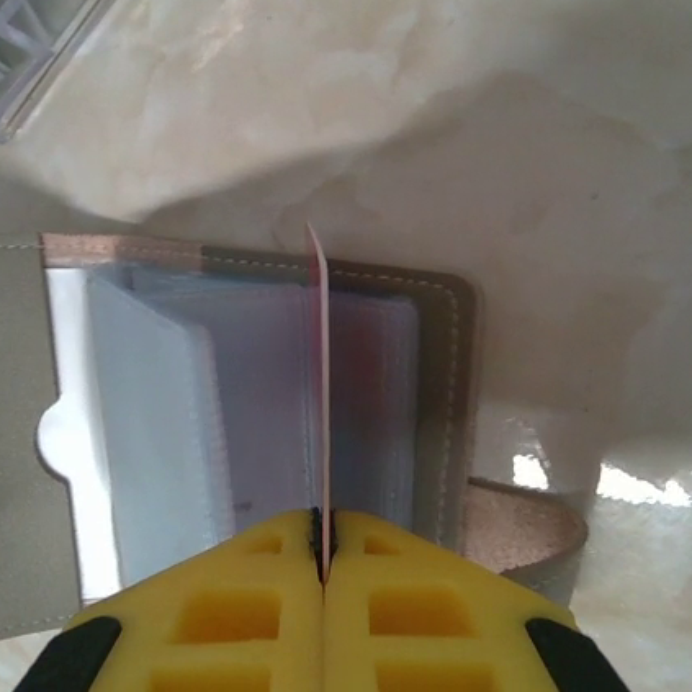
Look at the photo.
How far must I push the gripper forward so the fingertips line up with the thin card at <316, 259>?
approx. 4.5 cm
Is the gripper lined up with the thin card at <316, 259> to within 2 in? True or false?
true
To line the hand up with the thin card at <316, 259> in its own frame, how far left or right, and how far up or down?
0.2 cm left, 2.7 cm up
